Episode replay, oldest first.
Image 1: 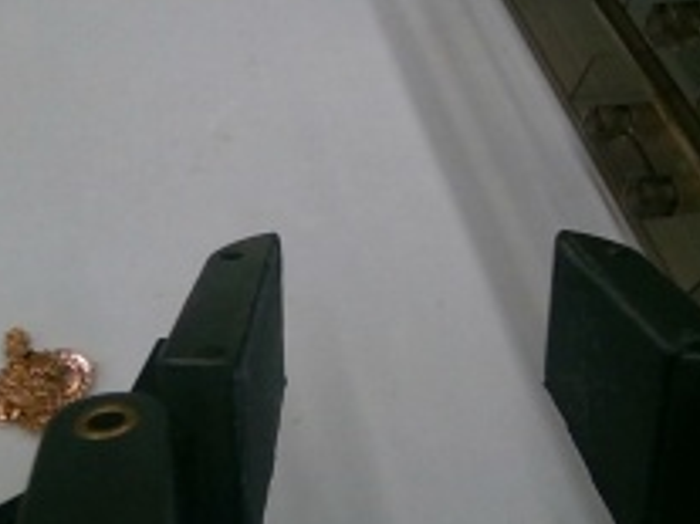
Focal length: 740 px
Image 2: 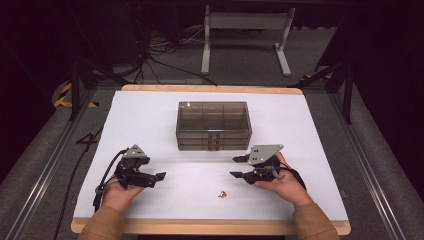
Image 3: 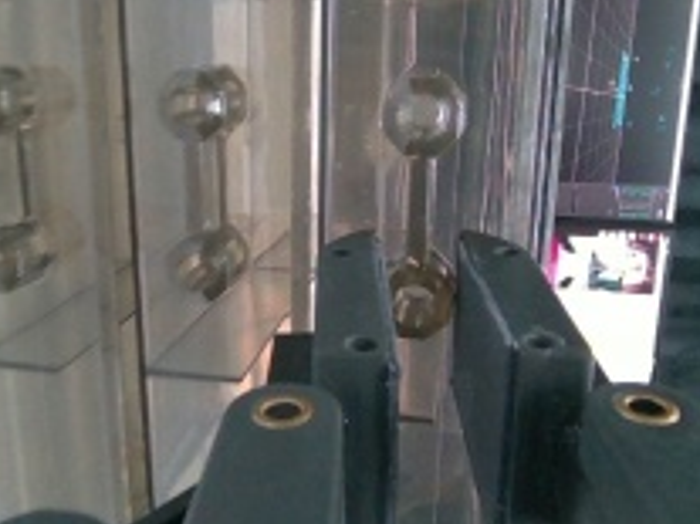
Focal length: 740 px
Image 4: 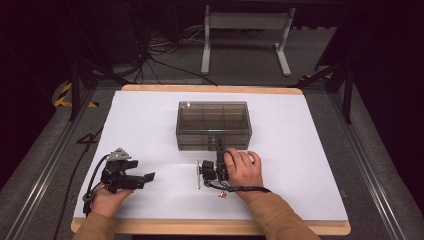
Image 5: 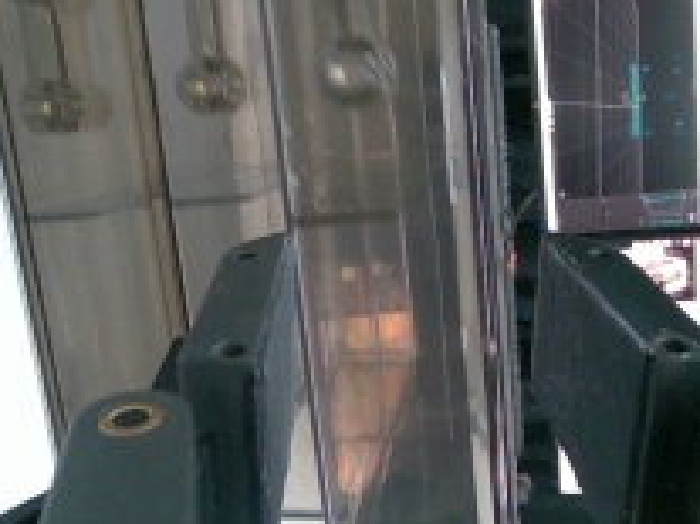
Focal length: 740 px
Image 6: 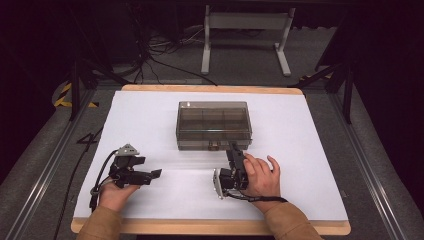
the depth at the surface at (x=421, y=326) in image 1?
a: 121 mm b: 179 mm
b
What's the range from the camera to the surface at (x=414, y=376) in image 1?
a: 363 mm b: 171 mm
b
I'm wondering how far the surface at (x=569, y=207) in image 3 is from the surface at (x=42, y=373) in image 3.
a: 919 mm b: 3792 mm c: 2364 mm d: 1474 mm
d
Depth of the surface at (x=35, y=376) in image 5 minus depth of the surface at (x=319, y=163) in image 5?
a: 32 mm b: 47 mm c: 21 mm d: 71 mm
b
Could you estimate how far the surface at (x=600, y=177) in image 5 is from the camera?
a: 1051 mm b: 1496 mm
b
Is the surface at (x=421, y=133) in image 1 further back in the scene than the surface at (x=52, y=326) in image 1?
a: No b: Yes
b
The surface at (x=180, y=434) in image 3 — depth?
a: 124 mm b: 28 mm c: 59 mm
a
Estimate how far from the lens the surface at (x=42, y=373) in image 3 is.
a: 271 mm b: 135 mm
b
